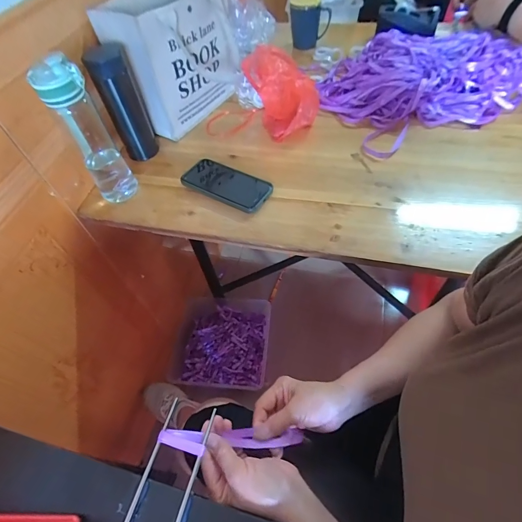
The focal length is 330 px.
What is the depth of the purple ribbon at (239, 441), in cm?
38.1
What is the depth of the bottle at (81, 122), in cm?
53.7
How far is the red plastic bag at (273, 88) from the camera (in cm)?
64.9
